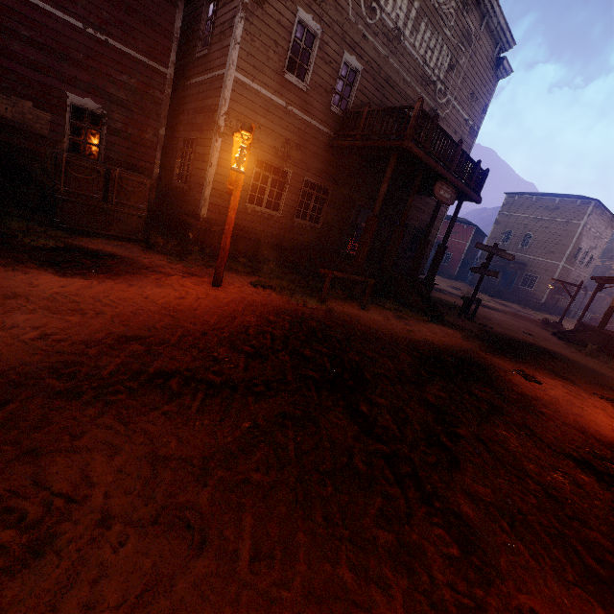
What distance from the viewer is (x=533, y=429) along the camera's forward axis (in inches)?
182

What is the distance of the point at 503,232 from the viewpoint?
113ft

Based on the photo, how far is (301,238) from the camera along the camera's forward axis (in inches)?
460

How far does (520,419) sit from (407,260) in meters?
13.2

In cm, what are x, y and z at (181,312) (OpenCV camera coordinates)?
(-204, 9, 500)

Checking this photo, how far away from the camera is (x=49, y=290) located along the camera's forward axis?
4.31m

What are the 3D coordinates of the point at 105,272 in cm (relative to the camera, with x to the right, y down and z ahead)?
(-376, -63, 572)

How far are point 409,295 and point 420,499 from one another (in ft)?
29.8

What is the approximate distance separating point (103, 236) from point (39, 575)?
867 centimetres

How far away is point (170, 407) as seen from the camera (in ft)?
9.18

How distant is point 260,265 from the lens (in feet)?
34.3

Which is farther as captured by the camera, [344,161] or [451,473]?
[344,161]

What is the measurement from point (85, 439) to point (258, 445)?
129 cm

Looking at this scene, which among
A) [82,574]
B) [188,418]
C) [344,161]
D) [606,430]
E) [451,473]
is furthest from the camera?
[344,161]

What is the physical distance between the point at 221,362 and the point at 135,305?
6.28 ft

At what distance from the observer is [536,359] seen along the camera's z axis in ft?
31.0

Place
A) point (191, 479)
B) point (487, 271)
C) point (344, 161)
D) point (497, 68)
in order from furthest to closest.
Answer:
point (497, 68), point (487, 271), point (344, 161), point (191, 479)

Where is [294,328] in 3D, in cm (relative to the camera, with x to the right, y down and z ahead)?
(-24, 41, 579)

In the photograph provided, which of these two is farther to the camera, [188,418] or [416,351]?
[416,351]

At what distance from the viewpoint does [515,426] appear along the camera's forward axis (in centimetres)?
454

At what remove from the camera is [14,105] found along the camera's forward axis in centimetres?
783

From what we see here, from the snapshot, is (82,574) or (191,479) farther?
(191,479)

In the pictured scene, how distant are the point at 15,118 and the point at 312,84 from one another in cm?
814
